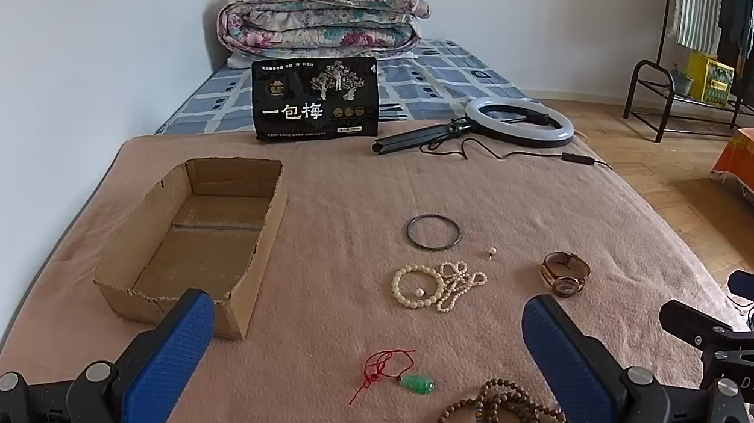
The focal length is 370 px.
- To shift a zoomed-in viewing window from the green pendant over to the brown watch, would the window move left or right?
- Right
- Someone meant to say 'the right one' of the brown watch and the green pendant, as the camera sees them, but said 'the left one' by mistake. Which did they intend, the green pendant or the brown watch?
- The brown watch
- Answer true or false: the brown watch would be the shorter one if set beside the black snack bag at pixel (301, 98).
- True
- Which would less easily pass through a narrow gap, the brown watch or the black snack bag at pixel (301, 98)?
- The black snack bag
